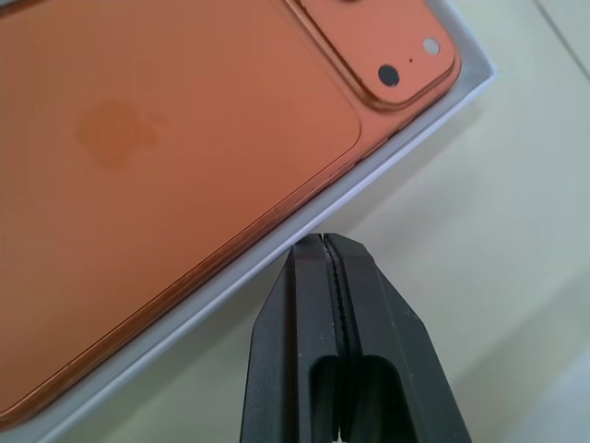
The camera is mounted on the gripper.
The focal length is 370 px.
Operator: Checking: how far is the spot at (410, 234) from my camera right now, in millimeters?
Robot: 118mm
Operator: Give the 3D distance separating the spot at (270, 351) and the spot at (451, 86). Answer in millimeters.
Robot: 96mm
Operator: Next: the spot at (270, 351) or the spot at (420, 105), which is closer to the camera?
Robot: the spot at (270, 351)
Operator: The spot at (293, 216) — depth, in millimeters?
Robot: 95mm
